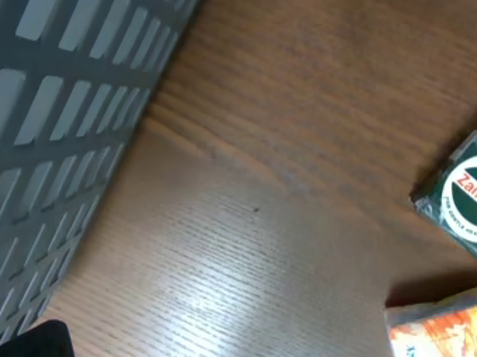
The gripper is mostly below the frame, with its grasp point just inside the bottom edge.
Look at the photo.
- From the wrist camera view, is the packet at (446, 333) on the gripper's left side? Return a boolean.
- False
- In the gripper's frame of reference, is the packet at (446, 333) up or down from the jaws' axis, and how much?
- 0.138m down
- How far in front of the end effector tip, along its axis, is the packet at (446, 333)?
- 0.148m
